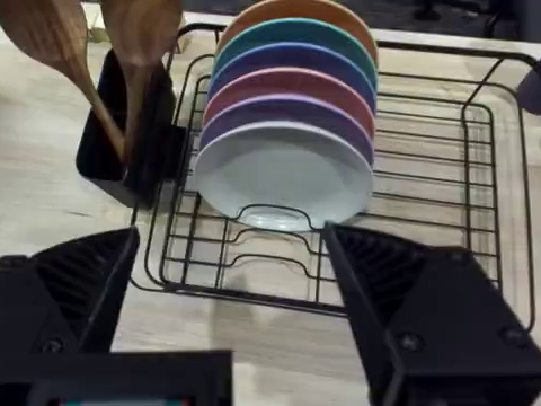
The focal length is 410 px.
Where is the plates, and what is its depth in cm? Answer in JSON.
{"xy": [289, 147], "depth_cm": 38.7}
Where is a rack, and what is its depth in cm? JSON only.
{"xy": [503, 226], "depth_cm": 47.8}
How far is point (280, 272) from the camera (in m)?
0.473
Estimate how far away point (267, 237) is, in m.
0.486
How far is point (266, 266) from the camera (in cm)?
47.6
